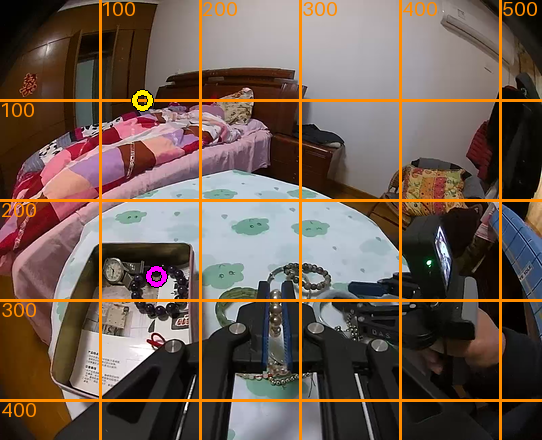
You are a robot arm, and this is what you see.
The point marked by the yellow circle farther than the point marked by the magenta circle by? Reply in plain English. Taking the point marked by the magenta circle as the reference, the point marked by the yellow circle is farther away by 217.8 cm.
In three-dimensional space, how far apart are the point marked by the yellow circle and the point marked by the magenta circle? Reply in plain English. Measured in 3D, the distance from the point marked by the yellow circle to the point marked by the magenta circle is 373.6 cm.
